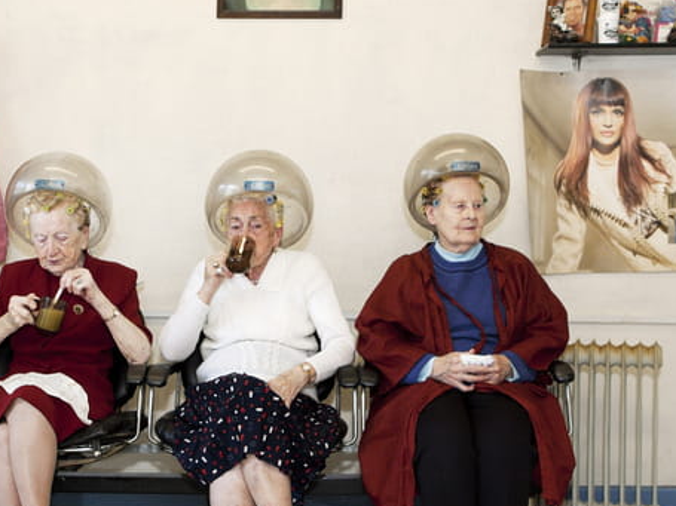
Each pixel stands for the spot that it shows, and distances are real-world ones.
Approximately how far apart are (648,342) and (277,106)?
159 cm

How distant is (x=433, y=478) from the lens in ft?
7.99

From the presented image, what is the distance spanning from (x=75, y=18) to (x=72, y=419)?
157 centimetres

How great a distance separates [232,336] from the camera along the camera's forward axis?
2.76 metres

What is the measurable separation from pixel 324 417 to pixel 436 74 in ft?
4.59

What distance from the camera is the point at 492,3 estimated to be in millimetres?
3415

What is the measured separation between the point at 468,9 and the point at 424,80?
0.99 ft

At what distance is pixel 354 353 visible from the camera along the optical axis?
9.40ft

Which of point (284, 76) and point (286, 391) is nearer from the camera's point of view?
point (286, 391)

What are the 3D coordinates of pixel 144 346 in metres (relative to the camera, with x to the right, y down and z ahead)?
(-0.56, 0.27, 2.71)

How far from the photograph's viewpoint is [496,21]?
11.2 feet

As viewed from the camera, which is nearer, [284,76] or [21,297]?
[21,297]

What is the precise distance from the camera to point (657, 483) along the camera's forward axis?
11.3 ft

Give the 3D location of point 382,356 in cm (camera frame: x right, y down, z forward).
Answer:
(13, 29, 269)

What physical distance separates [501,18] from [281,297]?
4.56 ft

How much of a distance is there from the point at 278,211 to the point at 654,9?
1565 mm

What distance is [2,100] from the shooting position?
3407 mm

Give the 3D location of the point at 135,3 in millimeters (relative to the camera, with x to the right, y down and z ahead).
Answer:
(-736, -910, 3398)

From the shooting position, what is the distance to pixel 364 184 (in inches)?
134

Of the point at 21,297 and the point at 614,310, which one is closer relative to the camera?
the point at 21,297

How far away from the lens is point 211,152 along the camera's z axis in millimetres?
3408
